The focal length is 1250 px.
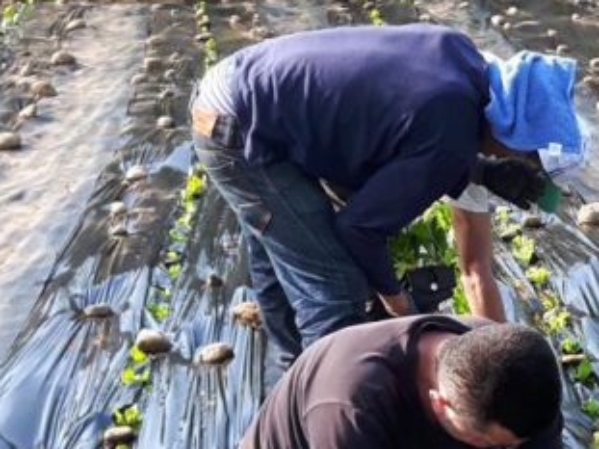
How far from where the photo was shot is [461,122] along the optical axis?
2.48m

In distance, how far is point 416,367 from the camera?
1996mm

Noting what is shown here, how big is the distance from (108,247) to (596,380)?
1.88 m

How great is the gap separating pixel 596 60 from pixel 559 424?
4.68 metres

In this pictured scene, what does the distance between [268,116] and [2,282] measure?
1.82 m

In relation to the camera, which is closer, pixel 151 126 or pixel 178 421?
pixel 178 421

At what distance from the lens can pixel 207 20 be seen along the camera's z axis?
7809mm

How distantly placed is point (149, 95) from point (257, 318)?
2632 millimetres

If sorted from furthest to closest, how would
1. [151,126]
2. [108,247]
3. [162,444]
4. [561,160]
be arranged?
[151,126], [108,247], [162,444], [561,160]

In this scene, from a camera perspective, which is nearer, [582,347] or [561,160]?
[561,160]

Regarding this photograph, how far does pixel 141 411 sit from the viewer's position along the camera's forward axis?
3.44m

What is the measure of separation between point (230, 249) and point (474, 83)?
2015 mm

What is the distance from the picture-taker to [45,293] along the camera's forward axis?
13.7 ft

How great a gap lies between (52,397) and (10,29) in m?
4.66

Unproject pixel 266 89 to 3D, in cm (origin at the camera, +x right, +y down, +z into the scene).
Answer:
(-7, -30, 276)

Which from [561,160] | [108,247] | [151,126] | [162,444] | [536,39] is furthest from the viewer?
[536,39]

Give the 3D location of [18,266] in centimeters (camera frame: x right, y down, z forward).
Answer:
(-96, 15, 439)

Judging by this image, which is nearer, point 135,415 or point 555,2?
point 135,415

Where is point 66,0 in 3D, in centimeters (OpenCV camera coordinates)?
(-156, -150, 857)

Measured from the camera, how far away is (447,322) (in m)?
2.07

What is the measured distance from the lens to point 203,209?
4766 mm

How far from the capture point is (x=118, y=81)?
6.52m

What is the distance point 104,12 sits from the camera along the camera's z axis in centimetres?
813
